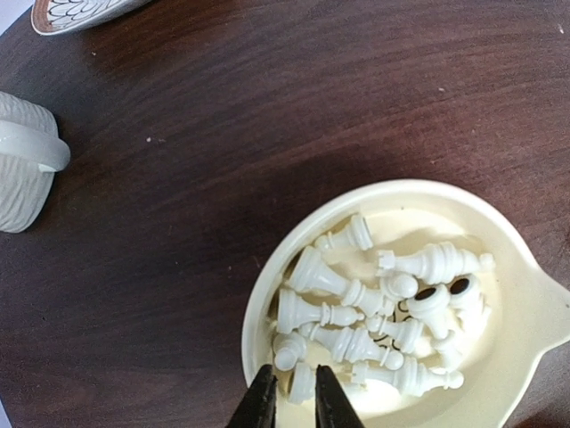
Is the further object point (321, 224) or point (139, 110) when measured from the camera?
point (139, 110)

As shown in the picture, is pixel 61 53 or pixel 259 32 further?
pixel 61 53

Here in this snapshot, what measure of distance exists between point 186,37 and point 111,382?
23.2cm

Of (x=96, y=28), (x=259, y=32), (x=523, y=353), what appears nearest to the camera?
(x=523, y=353)

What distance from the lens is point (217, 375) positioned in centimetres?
14.4

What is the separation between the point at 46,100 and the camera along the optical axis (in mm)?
180

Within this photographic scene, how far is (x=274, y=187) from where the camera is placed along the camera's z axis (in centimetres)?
14.9

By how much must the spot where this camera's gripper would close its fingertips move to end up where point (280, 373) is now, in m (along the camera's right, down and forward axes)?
(-0.006, 0.010, 0.022)

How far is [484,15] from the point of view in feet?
0.47

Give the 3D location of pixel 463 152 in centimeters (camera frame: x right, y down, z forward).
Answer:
(9.0, -3.7, 13.8)

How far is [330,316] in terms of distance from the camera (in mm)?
121

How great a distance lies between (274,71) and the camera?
0.15 metres

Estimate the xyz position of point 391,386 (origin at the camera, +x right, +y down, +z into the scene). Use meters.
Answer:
(0.046, 0.077, 0.121)

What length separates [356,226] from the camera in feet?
0.39

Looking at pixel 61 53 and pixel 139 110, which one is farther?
pixel 61 53

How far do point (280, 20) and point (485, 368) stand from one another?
22.7 centimetres

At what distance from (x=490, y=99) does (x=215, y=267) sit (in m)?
0.18

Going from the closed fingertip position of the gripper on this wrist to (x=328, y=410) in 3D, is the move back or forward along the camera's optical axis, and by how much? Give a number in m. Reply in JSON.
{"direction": "back", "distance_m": 0.027}

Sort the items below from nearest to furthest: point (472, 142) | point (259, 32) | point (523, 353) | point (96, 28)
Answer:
point (523, 353) < point (472, 142) < point (259, 32) < point (96, 28)

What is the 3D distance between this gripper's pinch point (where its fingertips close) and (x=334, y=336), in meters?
0.03

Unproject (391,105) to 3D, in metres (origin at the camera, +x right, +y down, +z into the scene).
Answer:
(0.052, -0.062, 0.145)

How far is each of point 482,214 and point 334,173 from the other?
73 millimetres

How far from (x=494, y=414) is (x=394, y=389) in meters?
0.05

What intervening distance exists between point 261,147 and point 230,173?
0.02m

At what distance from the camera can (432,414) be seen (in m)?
0.12

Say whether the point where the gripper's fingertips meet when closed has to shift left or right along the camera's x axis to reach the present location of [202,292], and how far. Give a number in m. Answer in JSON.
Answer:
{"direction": "left", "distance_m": 0.048}

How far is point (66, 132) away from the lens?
0.564 feet
